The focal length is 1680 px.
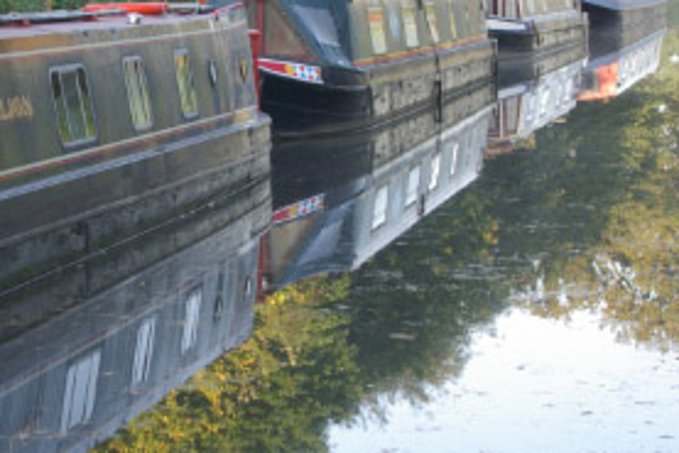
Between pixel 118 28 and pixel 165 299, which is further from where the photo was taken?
pixel 118 28

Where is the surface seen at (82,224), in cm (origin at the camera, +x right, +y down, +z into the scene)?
(-200, -2, 1293)

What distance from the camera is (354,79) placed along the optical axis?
21.3 m

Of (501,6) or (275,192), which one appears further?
(501,6)

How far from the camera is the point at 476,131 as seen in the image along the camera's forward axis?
24.1 meters

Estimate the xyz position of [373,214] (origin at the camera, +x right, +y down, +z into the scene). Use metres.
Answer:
(0.33, -0.12, 16.36)

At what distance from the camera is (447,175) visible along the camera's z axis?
19.4m

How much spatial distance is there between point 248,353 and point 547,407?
2.14 meters

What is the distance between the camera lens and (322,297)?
12473 mm

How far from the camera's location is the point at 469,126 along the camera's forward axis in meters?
24.8

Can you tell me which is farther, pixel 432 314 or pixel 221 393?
pixel 432 314

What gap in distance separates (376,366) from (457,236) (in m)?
4.93

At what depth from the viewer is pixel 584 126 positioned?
953 inches

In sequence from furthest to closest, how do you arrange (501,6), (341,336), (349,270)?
(501,6), (349,270), (341,336)

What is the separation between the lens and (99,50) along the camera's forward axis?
13.9 m

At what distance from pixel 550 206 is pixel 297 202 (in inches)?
99.4

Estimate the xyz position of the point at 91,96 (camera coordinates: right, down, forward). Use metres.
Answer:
(-2.03, -1.07, 13.63)

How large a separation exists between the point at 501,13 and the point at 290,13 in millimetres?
14401

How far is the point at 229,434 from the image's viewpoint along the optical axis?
879 centimetres

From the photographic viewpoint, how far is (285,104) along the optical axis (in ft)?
69.7

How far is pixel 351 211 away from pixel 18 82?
16.4 feet

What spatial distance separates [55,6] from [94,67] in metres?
7.79

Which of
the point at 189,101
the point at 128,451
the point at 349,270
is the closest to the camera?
the point at 128,451
